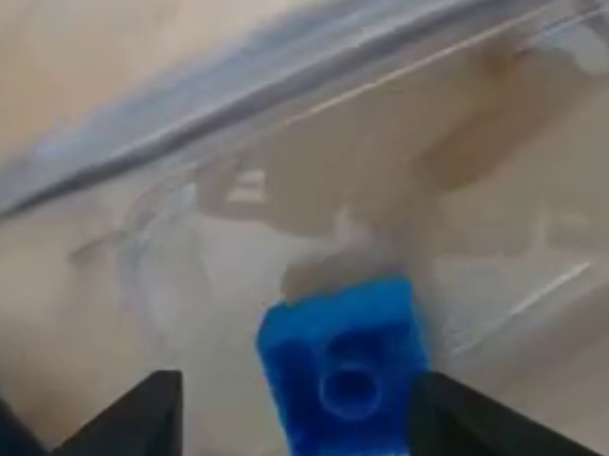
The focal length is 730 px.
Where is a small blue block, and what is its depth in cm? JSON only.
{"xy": [341, 351], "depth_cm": 14.7}
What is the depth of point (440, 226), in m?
0.16
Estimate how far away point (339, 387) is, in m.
0.15
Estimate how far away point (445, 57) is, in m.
0.15
